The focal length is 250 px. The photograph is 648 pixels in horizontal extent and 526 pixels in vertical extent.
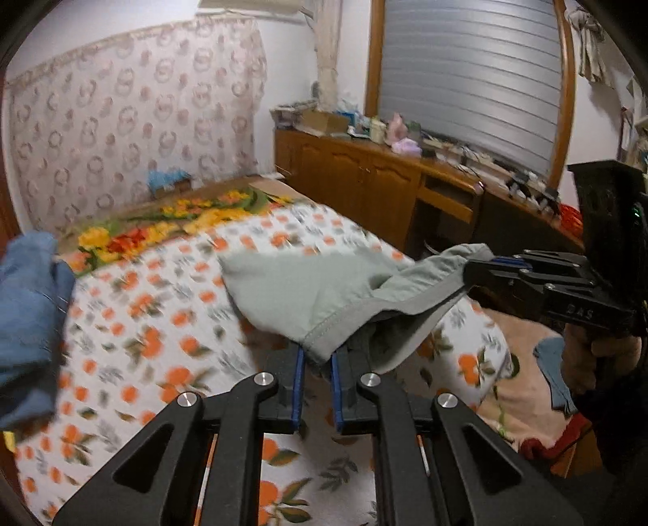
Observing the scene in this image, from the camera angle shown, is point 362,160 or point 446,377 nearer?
point 446,377

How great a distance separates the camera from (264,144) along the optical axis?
204.9cm

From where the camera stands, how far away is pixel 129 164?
1.386 metres

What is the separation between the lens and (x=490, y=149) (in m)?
1.135

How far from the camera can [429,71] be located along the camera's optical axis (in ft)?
3.855

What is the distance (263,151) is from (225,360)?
7.357 ft

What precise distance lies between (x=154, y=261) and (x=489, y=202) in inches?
34.23

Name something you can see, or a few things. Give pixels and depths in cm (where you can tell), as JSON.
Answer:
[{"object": "grey-green pants", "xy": [307, 291]}, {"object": "bed", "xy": [161, 324], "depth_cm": 25.9}, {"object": "wooden cabinet", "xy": [365, 183], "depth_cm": 151.3}]

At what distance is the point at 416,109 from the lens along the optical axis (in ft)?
4.641

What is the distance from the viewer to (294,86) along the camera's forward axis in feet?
6.077

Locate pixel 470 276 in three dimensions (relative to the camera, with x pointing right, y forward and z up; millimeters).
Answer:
(112, 160, -3)

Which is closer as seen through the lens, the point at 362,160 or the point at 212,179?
the point at 362,160

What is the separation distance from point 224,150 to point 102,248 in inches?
55.26

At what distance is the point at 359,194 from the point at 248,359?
1.518 metres

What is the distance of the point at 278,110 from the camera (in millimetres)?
1875

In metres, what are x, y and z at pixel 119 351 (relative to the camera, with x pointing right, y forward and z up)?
(-0.233, 0.216, -0.093)

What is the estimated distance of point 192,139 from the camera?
162.4 centimetres
